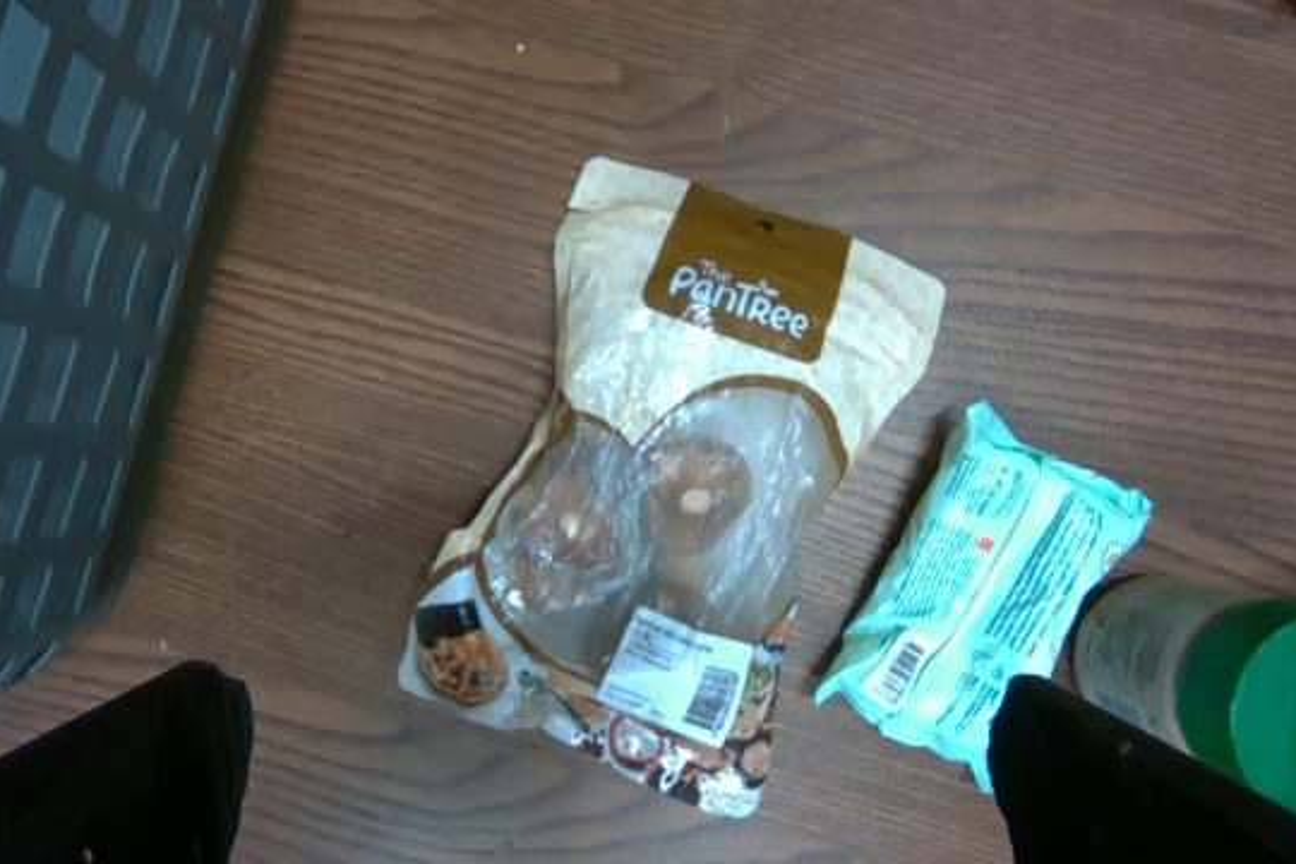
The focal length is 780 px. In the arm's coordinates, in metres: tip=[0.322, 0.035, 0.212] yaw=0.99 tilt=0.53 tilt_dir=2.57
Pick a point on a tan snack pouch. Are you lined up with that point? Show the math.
Tan snack pouch: at (601, 627)
Where the gripper would land: (610, 567)
Error right in the image ≈ -0.003 m
Error up in the image ≈ -0.021 m
Image right, in the arm's axes = (cos(yaw), sin(yaw)) = (cos(0.99), sin(0.99)) = (0.549, 0.836)
Image up, in the arm's axes = (-sin(yaw), cos(yaw)) = (-0.836, 0.549)
Move = error right · image right + error up · image up = -0.003 · (0.549, 0.836) + (-0.021) · (-0.836, 0.549) = (0.016, -0.014) m
Goal = tip + move = (0.322, 0.035) + (0.016, -0.014) = (0.338, 0.021) m
Length of the move = √(0.016² + (-0.014)²) = 0.021 m
Lined up (within 0.02 m)? 0.021 ≥ 0.02, so no
